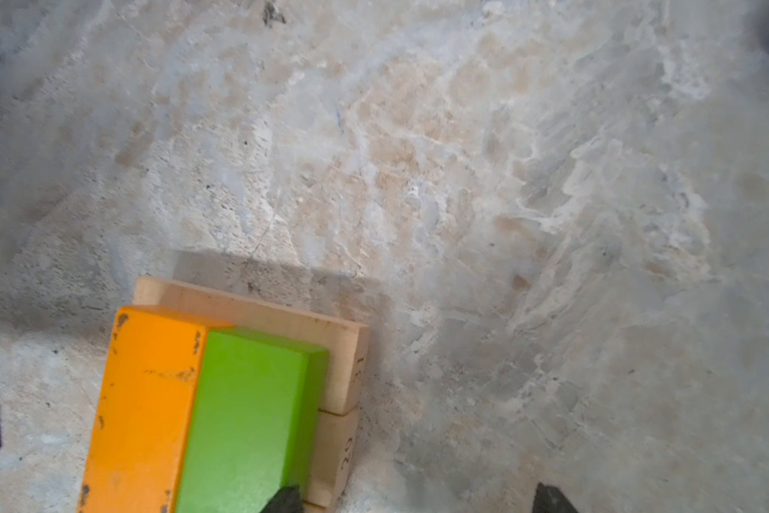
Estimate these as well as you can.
If a pan meant to centre the orange bar at (157,343) went the wrong way, which edge of the view would the orange bar at (157,343) drift toward, right or left?

left

I want a half-size crop that includes the orange bar at (157,343). Which half do I discard, left or right?

right

